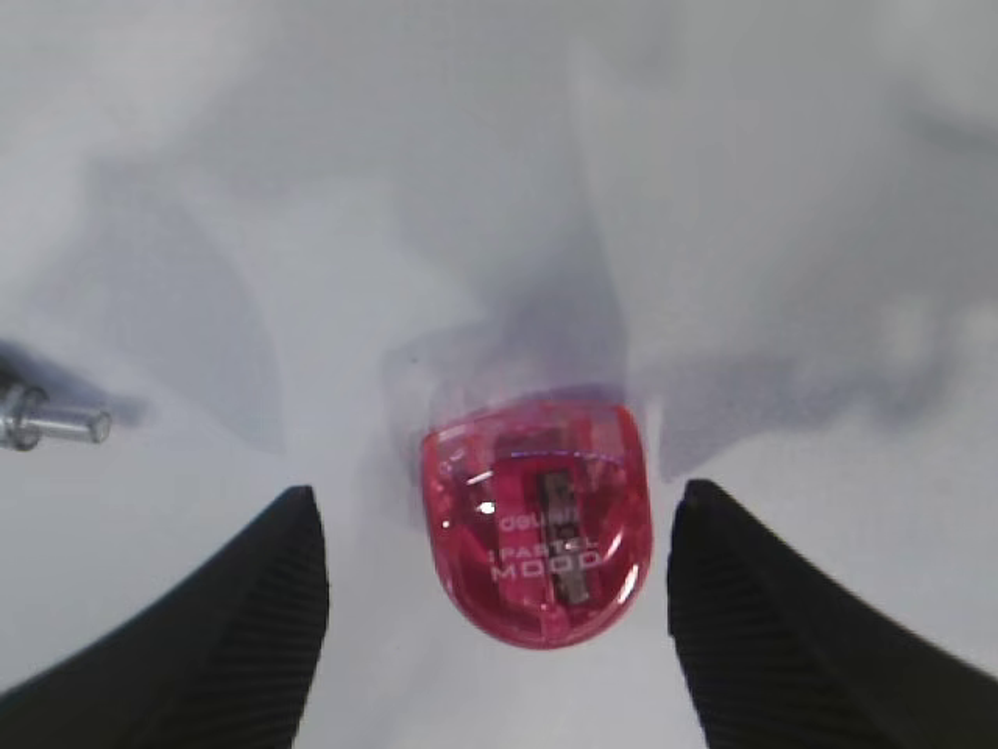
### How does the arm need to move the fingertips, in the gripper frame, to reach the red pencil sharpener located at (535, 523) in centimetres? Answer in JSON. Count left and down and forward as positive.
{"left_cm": -0.6, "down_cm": 0.3, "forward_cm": -0.1}

